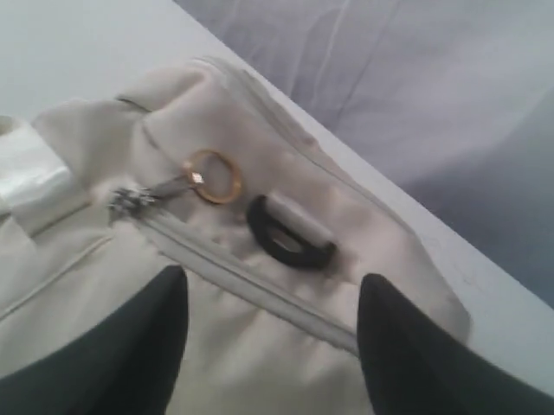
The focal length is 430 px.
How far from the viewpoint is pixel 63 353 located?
74 millimetres

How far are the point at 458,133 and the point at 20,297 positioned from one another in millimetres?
398

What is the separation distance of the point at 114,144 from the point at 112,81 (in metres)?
0.196

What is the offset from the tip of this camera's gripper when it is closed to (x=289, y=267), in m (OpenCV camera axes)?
(0.007, 0.005, 0.080)

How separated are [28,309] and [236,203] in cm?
11.2

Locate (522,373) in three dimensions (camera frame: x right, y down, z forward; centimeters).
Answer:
(19.2, 14.4, 33.5)

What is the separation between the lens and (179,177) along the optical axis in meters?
0.213

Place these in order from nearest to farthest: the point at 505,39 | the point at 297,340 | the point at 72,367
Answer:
the point at 72,367 < the point at 297,340 < the point at 505,39

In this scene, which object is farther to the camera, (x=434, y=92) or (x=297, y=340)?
(x=434, y=92)

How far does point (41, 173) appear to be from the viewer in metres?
0.240

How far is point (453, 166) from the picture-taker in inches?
18.26

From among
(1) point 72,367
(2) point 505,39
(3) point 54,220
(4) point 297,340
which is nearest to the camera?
(1) point 72,367

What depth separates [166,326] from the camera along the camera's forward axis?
0.097 m

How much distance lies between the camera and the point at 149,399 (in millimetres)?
88

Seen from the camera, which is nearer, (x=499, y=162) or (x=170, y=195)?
(x=170, y=195)

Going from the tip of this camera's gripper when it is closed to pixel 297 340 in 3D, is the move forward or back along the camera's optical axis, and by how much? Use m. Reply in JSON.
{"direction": "forward", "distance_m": 0.053}

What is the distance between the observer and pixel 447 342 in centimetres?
8.4

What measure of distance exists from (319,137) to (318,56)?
113 mm

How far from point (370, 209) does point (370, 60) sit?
0.277 m

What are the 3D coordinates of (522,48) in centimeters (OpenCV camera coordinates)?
(19.5, -11.1, 34.2)

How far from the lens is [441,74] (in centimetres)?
41.0

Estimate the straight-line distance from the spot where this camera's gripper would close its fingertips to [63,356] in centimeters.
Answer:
5.9

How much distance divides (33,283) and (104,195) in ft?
0.190

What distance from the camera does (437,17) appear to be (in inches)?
14.81

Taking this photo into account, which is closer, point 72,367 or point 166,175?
point 72,367

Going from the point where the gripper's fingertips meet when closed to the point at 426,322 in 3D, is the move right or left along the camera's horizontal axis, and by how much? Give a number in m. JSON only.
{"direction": "right", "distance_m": 0.032}

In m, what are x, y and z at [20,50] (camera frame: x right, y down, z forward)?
(-0.249, -0.134, 0.420)
